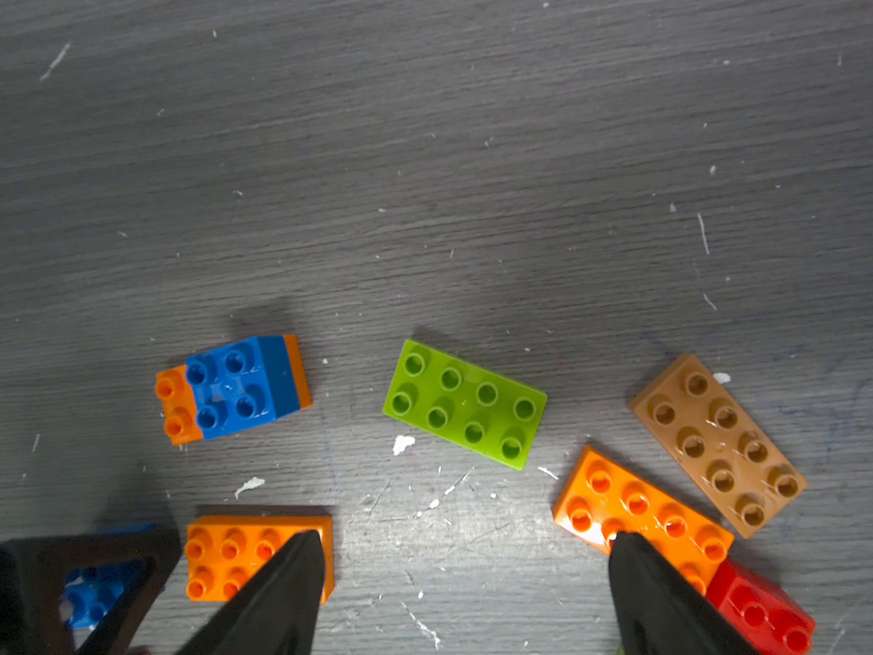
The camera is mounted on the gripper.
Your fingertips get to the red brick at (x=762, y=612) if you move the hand 10.1 centimetres right, 6.2 centimetres down and 2.3 centimetres forward.
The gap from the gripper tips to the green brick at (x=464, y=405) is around 7.1 centimetres.
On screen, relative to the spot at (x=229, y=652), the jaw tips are higher.
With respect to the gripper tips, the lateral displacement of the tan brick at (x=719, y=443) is 9.2 centimetres right.
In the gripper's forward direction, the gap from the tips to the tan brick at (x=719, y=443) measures 5.6 centimetres.
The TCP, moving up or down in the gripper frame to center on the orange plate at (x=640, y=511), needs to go 4.2 centimetres down.
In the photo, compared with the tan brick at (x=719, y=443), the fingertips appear lower.
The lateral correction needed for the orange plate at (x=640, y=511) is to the right.
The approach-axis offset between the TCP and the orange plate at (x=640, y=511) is 4.6 centimetres.
